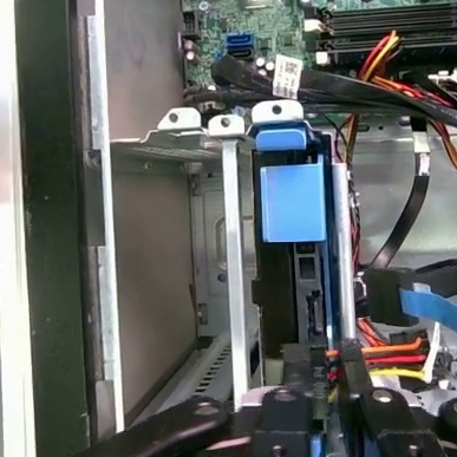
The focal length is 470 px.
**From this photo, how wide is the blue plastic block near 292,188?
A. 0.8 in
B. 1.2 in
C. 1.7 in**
A. 0.8 in

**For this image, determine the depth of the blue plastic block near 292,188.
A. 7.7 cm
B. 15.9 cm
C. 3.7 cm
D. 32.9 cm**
B. 15.9 cm

